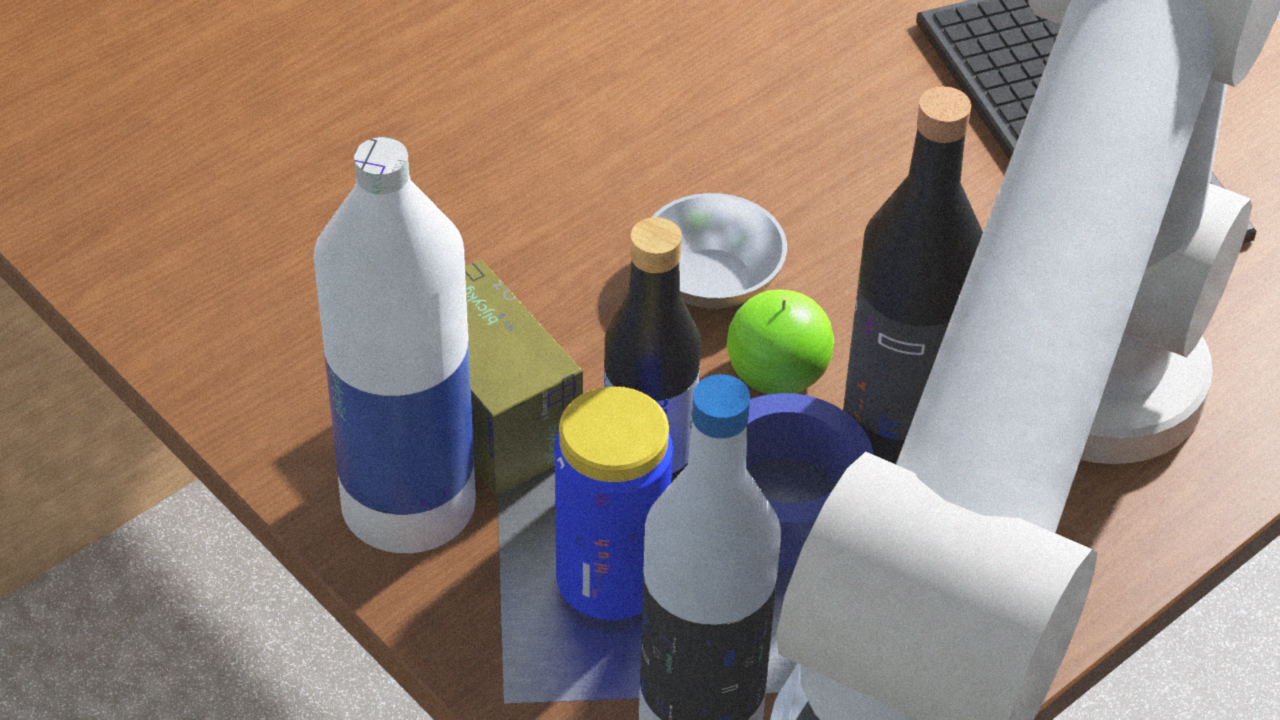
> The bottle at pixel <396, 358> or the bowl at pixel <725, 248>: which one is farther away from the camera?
The bowl.
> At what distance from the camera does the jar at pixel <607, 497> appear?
1.50m.
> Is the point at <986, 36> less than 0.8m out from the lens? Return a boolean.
False
